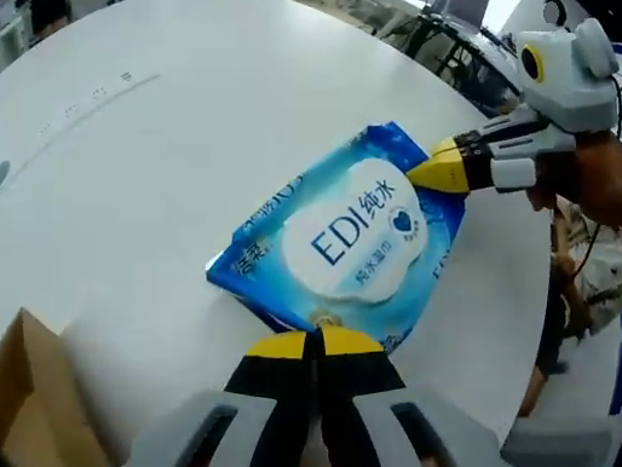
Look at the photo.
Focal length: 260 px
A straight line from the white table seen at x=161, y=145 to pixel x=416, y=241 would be twenty-two centimetres long.
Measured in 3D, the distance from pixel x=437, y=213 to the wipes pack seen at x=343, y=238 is eight centimetres.
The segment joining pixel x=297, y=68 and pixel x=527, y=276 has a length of forty centimetres.
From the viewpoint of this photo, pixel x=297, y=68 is twenty-eight centimetres away.
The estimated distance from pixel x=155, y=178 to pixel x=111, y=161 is five centimetres.
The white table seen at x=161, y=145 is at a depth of nineteen centimetres.
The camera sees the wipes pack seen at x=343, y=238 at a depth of fourteen centimetres.
